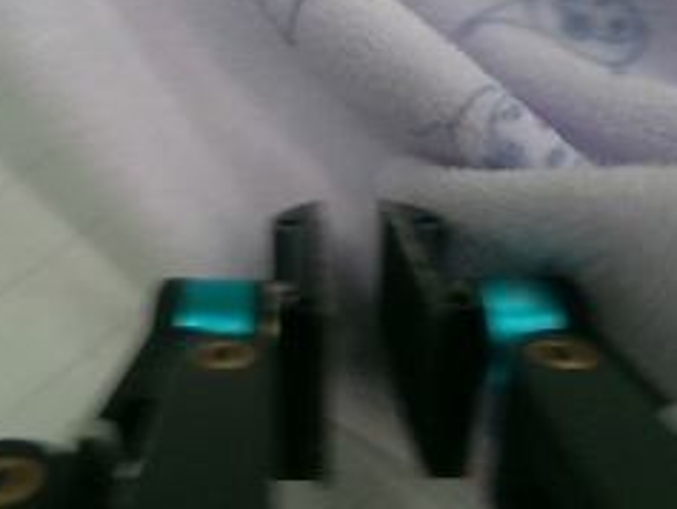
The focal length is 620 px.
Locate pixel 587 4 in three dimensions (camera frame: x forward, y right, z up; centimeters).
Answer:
(13.7, 5.4, 5.4)

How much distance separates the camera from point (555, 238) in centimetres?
9.1

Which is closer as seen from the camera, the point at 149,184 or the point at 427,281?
the point at 427,281

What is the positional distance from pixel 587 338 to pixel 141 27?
0.326ft

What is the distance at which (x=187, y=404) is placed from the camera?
6.0 centimetres

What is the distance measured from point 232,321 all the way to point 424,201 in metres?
0.04

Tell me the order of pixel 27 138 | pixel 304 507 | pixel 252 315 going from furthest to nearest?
1. pixel 27 138
2. pixel 304 507
3. pixel 252 315

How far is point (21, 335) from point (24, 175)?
0.112 feet

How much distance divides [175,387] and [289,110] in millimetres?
70

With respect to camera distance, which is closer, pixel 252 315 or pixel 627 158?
pixel 252 315

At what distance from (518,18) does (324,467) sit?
105mm

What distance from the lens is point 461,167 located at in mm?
107

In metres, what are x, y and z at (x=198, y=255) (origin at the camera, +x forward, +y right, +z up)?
(0.098, -0.023, 0.000)

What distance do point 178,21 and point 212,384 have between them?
0.286ft

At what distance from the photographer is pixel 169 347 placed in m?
0.07

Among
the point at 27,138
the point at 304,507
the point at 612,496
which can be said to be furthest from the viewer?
the point at 27,138

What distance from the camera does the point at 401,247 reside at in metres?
0.09

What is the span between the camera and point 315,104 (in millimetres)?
117

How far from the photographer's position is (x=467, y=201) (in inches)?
3.87

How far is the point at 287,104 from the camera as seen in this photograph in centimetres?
11.8

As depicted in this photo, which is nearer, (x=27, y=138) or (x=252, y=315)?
(x=252, y=315)

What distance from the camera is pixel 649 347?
0.276 feet

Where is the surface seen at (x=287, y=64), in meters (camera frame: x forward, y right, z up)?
(0.119, -0.010, 0.037)
